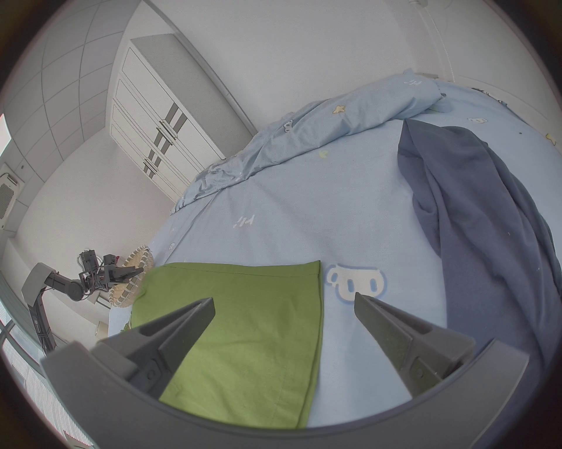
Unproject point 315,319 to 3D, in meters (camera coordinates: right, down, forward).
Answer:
(0.029, 0.079, 0.112)

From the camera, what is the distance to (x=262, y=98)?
1.122m

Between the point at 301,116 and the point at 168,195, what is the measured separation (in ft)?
7.785

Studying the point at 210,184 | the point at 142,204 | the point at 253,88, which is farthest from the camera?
the point at 142,204

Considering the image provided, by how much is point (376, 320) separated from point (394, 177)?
0.179 metres

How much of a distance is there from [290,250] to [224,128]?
1.411m

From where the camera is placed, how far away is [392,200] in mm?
146

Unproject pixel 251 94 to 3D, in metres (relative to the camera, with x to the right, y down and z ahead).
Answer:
(-0.266, -1.198, 1.113)

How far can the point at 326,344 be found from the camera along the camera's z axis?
97mm

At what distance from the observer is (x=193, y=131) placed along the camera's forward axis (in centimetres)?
101.9

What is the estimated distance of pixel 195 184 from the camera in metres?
0.778

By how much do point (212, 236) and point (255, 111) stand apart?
4.720 ft

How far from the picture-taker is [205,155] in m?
1.204

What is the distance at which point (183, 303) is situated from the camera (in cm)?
21.0

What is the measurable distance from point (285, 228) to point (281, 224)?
14mm

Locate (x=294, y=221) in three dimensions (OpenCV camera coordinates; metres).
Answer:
(0.020, -0.005, 0.215)

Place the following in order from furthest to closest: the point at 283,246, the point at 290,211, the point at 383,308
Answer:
the point at 290,211 > the point at 283,246 > the point at 383,308

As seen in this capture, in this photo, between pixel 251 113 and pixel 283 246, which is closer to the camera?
pixel 283 246

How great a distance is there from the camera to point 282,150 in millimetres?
406

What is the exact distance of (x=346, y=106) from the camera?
29.9 centimetres

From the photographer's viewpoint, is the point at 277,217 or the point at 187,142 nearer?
the point at 277,217

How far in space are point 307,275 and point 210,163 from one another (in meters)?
1.452

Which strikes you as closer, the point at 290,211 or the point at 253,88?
the point at 290,211
